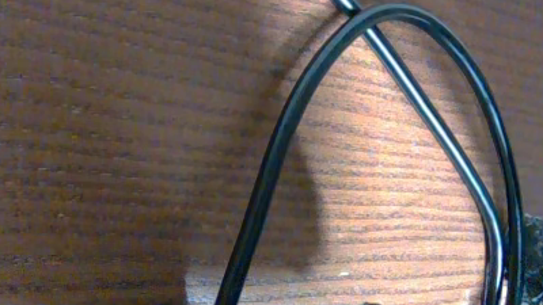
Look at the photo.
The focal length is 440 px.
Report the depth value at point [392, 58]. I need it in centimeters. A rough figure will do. 11cm.
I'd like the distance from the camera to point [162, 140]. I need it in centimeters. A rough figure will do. 9cm.
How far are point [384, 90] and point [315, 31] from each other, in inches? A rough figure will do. 1in.
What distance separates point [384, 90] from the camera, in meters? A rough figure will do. 0.12m.
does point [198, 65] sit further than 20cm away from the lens No.
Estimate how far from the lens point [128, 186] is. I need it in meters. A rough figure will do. 0.09m.
